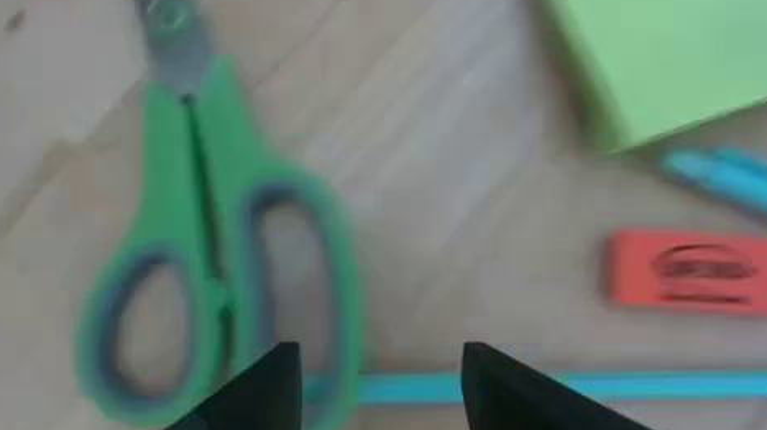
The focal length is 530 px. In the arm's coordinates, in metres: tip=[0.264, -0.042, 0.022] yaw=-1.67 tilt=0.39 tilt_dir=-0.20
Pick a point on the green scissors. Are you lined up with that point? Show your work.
Green scissors: at (217, 179)
Where the gripper would land: (369, 352)
Gap right in the image: about -0.039 m
Gap up in the image: about 0.044 m
Image right, in the arm's axes = (cos(yaw), sin(yaw)) = (cos(-1.67), sin(-1.67)) = (-0.099, -0.995)
Image up, in the arm's axes = (-sin(yaw), cos(yaw)) = (0.995, -0.099)
Move = gap right * image right + gap up * image up = -0.039 * (-0.099, -0.995) + 0.044 * (0.995, -0.099) = (0.048, 0.034) m
New position = tip + move = (0.264, -0.042) + (0.048, 0.034) = (0.312, -0.008) m
Length of the move = sqrt(0.048^2 + 0.034^2) = 0.059 m
Lined up (within 0.02 m)? 0.059 >= 0.02, so no
